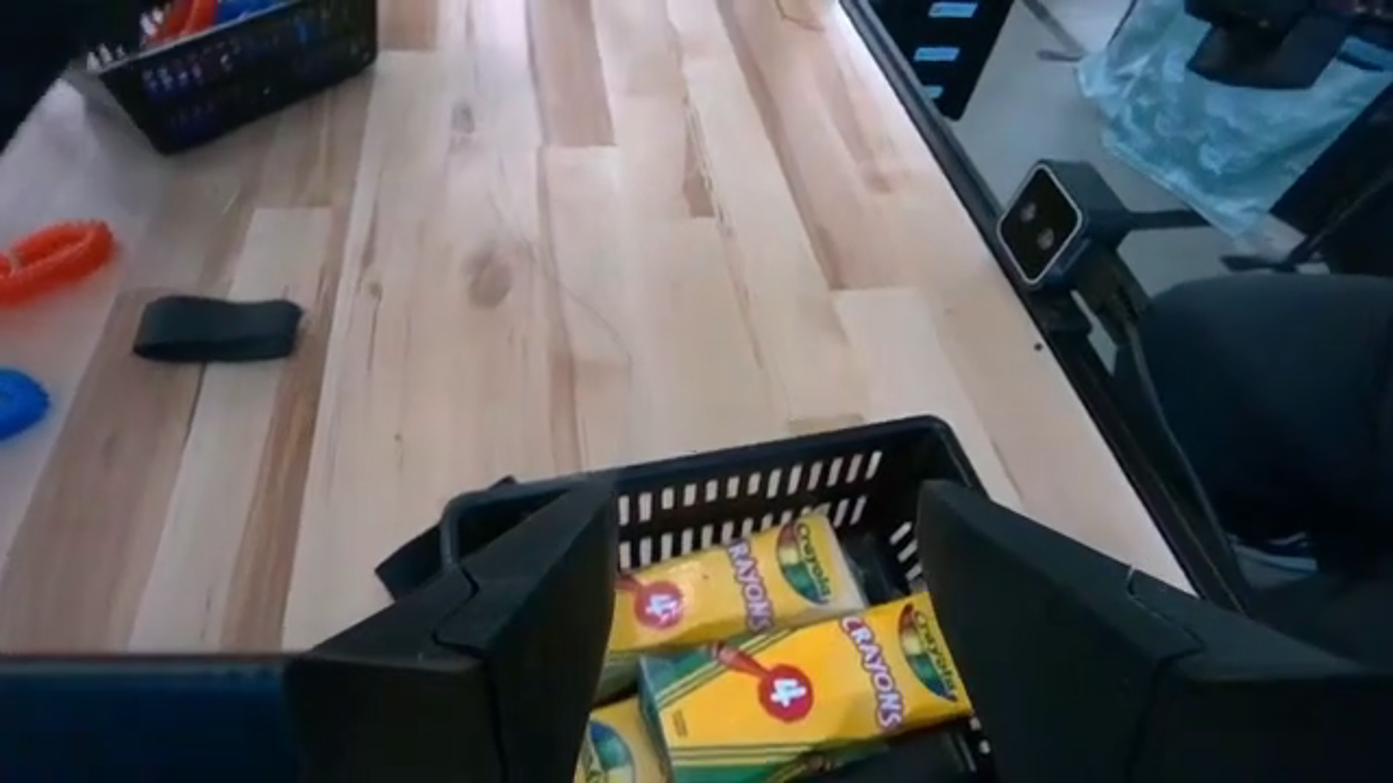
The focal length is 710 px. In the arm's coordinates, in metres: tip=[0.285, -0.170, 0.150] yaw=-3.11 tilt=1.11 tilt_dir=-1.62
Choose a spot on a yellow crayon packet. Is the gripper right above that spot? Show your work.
Yellow crayon packet: pixel (780, 699)
Spot straight below the gripper: (684, 727)
Offset right in the image ≈ 0.026 m
Offset up in the image ≈ 0.008 m
Image right, in the arm's axes = (cos(yaw), sin(yaw)) = (cos(-3.11), sin(-3.11)) = (-1.000, -0.032)
Image up, in the arm's axes = (-sin(yaw), cos(yaw)) = (0.032, -1.000)
Move = offset right · image right + offset up · image up = 0.026 · (-1.000, -0.032) + 0.008 · (0.032, -1.000) = (-0.026, -0.009) m
Goal = tip + move = (0.285, -0.170) + (-0.026, -0.009) = (0.259, -0.179) m
Distance to move = √((-0.026)² + (-0.009)²) = 0.028 m
Lined up (within 0.02 m)? 0.028 ≥ 0.02, so no
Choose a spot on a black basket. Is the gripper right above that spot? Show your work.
Black basket: pixel (190, 88)
Spot straight below the gripper: (684, 727)
Offset right in the image ≈ -0.243 m
Offset up in the image ≈ 0.272 m
Image right, in the arm's axes = (cos(yaw), sin(yaw)) = (cos(-3.11), sin(-3.11)) = (-1.000, -0.032)
Image up, in the arm's axes = (-sin(yaw), cos(yaw)) = (0.032, -1.000)
Move = offset right · image right + offset up · image up = -0.243 · (-1.000, -0.032) + 0.272 · (0.032, -1.000) = (0.252, -0.264) m
Goal = tip + move = (0.285, -0.170) + (0.252, -0.264) = (0.537, -0.434) m
Distance to move = √(0.252² + (-0.264)²) = 0.365 m
Lined up (within 0.02 m)? 0.365 ≥ 0.02, so no
